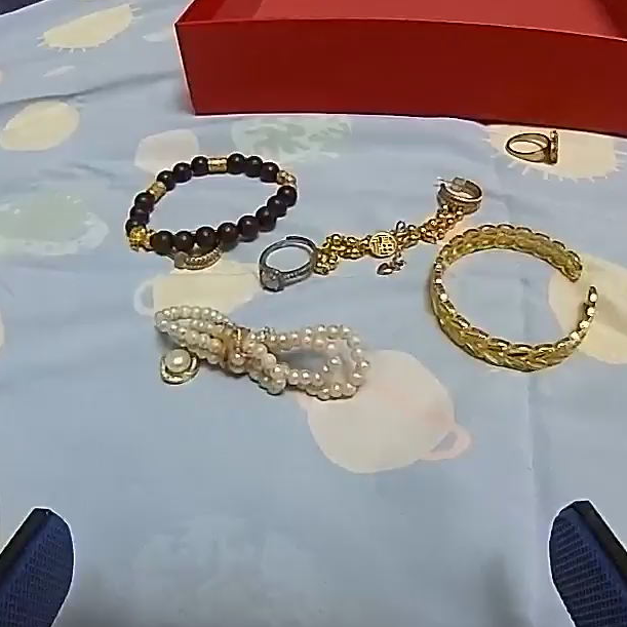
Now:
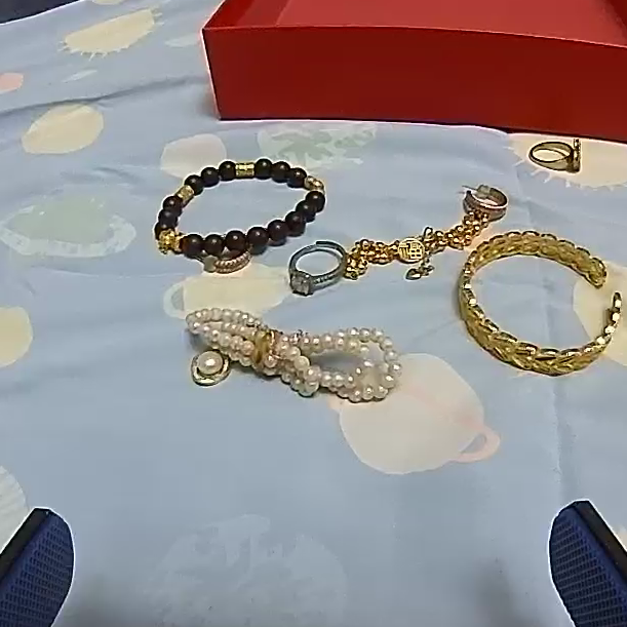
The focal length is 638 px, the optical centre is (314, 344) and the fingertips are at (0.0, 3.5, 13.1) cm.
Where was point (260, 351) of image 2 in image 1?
[227, 349]
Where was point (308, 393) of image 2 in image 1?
[276, 391]
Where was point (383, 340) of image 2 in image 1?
[350, 336]
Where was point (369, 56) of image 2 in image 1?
[342, 50]
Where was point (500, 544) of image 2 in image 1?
[473, 543]
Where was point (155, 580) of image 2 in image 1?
[128, 580]
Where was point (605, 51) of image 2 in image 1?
[587, 42]
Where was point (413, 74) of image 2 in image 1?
[386, 67]
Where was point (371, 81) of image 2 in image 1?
[349, 74]
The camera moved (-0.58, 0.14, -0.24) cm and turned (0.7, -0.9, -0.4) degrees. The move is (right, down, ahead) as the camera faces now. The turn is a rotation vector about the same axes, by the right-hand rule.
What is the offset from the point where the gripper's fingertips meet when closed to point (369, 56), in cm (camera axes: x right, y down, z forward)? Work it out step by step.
Same point in image 1: (342, 50)
Lens distortion: too large to triangulate
Depth ≈ 25.7 cm
Right of the camera ≈ 2.4 cm
Down from the camera ≈ -12.5 cm
From the fingertips = (right, down, depth) - fingertips = (2.4, -12.5, 25.7) - (0.0, 3.5, 13.1) = (2.4, -16.0, 12.6) cm
If I closed now, would that point be between the fingertips? no
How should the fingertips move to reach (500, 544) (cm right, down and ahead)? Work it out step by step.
Same point in image 1: (473, 543)
Lens distortion: too large to triangulate
Depth ≈ 15.3 cm
Right of the camera ≈ 4.8 cm
Down from the camera ≈ 5.1 cm
From the fingertips = (right, down, depth) - fingertips = (4.8, 5.1, 15.3) - (0.0, 3.5, 13.1) = (4.8, 1.6, 2.2) cm
If I closed now, would that point be between the fingertips? no
